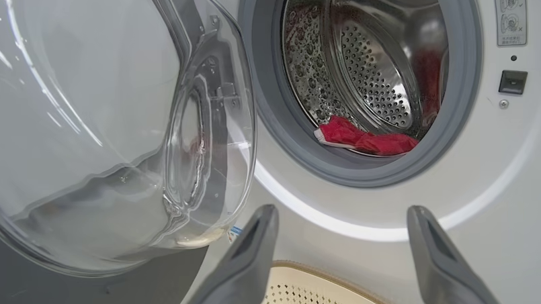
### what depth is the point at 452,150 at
340 millimeters, roughly.

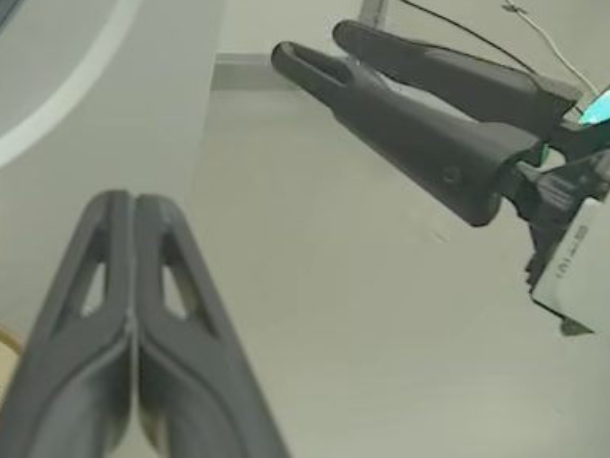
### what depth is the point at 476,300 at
1227 millimeters, roughly.

